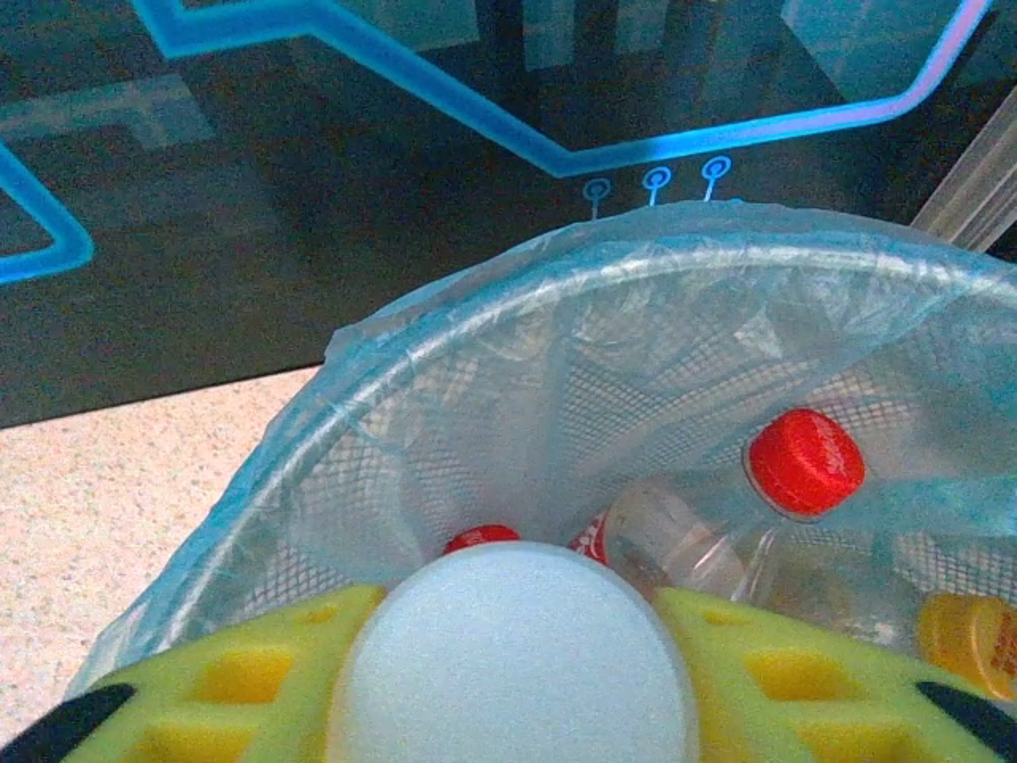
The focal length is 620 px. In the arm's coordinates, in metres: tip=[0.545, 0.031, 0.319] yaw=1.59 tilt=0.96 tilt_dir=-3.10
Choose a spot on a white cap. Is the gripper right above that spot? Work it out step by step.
White cap: pixel (514, 652)
Going straight down, the gripper lands at: (520, 619)
Error right in the image ≈ 0.000 m
Error up in the image ≈ -0.007 m
Image right, in the arm's axes = (cos(yaw), sin(yaw)) = (cos(1.59), sin(1.59)) = (-0.019, 1.000)
Image up, in the arm's axes = (-sin(yaw), cos(yaw)) = (-1.000, -0.019)
Move = error right × image right + error up × image up = 0.000 × (-0.019, 1.000) + (-0.007) × (-1.000, -0.019) = (0.007, 0.000) m
New position = tip + move = (0.545, 0.031) + (0.007, 0.000) = (0.552, 0.031) m
Distance to move = √(0.007² + 0.000²) = 0.007 m
Lined up (within 0.02 m)? 0.007 < 0.02, so yes
